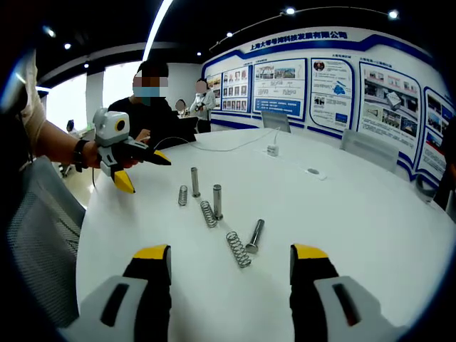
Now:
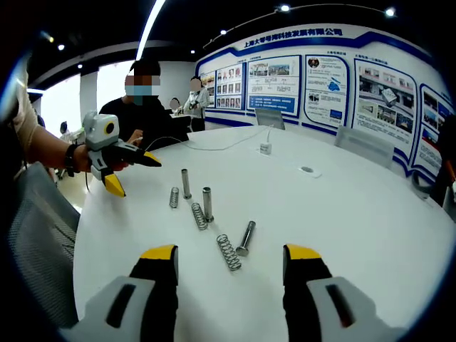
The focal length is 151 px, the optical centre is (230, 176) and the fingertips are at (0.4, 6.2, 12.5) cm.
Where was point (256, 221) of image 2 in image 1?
[265, 220]
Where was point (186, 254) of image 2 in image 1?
[193, 251]
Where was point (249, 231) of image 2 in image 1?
[258, 229]
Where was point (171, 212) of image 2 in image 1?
[179, 210]
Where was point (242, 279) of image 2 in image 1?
[250, 277]
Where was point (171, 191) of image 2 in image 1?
[179, 189]
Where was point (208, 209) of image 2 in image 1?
[218, 207]
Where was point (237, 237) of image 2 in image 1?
[246, 235]
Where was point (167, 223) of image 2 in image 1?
[175, 220]
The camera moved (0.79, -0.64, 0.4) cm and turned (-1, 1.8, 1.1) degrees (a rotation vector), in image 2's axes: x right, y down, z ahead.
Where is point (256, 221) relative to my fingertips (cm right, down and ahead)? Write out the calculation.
Same point in image 1: (265, 220)
Lens distortion: small
Corrected for the turn = (265, 220) rotated by (1, -1.8, -1.1) degrees = (261, 216)
Parallax in x = 261 − 256 = 5 px, too small to triangulate
Depth ≈ 23.3 cm
Right of the camera ≈ 4.2 cm
Down from the camera ≈ 7.3 cm
From the fingertips = (right, down, depth) − fingertips = (4.2, 7.3, 23.3) − (0.4, 6.2, 12.5) = (3.8, 1.1, 10.8) cm
Between the fingers? no
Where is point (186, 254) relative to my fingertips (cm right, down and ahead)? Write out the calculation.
Same point in image 1: (193, 251)
Lens distortion: too large to triangulate
Depth ≈ 17.2 cm
Right of the camera ≈ -5.8 cm
Down from the camera ≈ 10.1 cm
From the fingertips = (right, down, depth) − fingertips = (-5.8, 10.1, 17.2) − (0.4, 6.2, 12.5) = (-6.2, 3.9, 4.7) cm
Between the fingers? no
